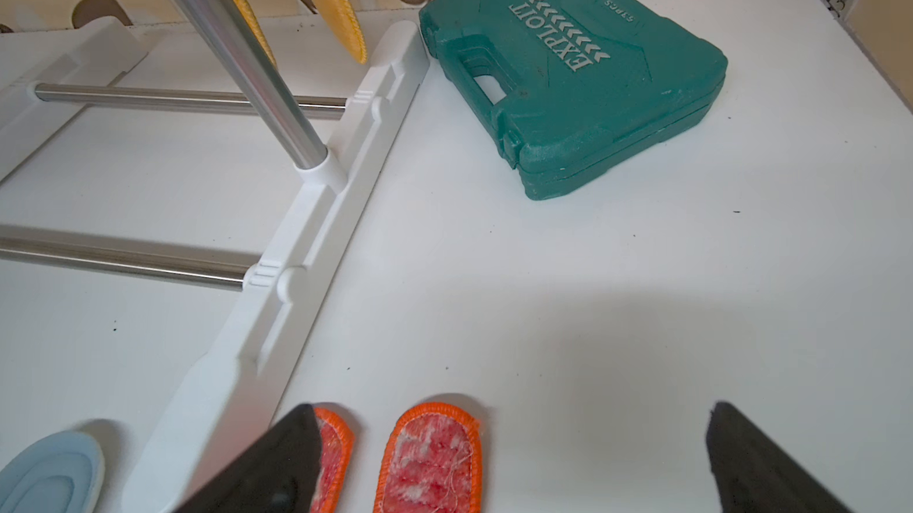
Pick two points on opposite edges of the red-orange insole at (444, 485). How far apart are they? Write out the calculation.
Physical size ≈ 5.6 cm
Endpoints: (379, 481), (481, 488)
Size in pixels = √((481 − 379)² + (488 − 481)²) = 102 px
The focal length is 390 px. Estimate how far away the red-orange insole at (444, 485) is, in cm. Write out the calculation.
Depth = focal length × physical size / size in pixels = 390 × 5.6 / 102 = 21.4 cm
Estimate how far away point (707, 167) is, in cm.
31.9
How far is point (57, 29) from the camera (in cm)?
56.0
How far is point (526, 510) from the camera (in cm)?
20.3
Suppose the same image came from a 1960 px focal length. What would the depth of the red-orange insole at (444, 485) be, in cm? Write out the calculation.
Depth = focal length × physical size / size in pixels = 1960 × 5.6 / 102 = 107.6 cm
